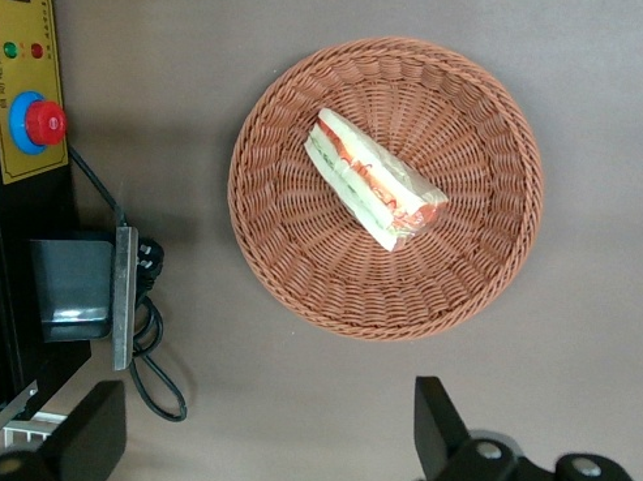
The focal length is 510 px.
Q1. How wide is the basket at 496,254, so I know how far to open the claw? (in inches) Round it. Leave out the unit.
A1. 11

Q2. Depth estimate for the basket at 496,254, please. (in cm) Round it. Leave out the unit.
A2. 49

